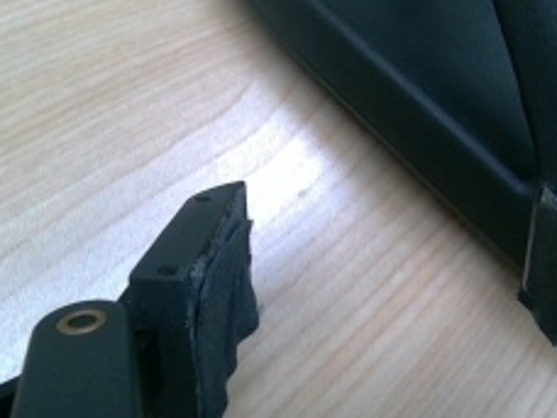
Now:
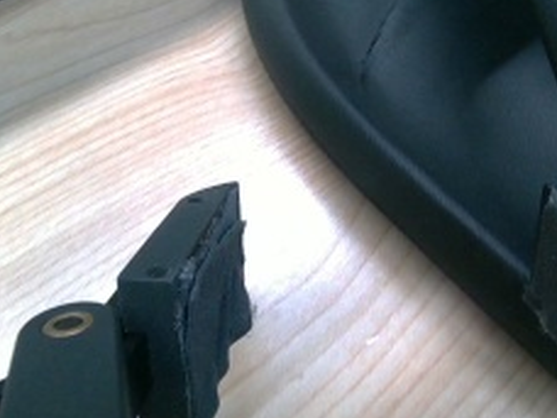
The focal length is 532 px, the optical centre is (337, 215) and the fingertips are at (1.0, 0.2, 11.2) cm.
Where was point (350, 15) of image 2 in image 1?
out of view
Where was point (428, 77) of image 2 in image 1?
out of view
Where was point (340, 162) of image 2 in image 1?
[285, 35]
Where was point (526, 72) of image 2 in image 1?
out of view
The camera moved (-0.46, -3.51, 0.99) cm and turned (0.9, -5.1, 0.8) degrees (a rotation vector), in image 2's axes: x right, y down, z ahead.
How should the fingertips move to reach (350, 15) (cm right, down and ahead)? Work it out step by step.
In image 1: out of view, so can't triangulate
Depth by eye ≈ 15.6 cm
Right of the camera = (x − centre x) × depth ÷ focal length = (350 − 337) × 15.6 ÷ 532 = 0.4 cm
Down from the camera = (y − centre y) × depth ÷ focal length = (15 − 215) × 15.6 ÷ 532 = -5.9 cm
Offset = (right, down, depth) − fingertips = (0.4, -5.9, 15.6) − (1.0, 0.2, 11.2) = (-0.6, -6.1, 4.4) cm
Between the fingers? no
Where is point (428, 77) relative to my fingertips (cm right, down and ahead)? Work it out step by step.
In image 1: out of view, so can't triangulate
Depth by eye ≈ 15.1 cm
Right of the camera = (x − centre x) × depth ÷ focal length = (428 − 337) × 15.1 ÷ 532 = 2.6 cm
Down from the camera = (y − centre y) × depth ÷ focal length = (77 − 215) × 15.1 ÷ 532 = -3.9 cm
Offset = (right, down, depth) − fingertips = (2.6, -3.9, 15.1) − (1.0, 0.2, 11.2) = (1.6, -4.1, 3.9) cm
Between the fingers? no
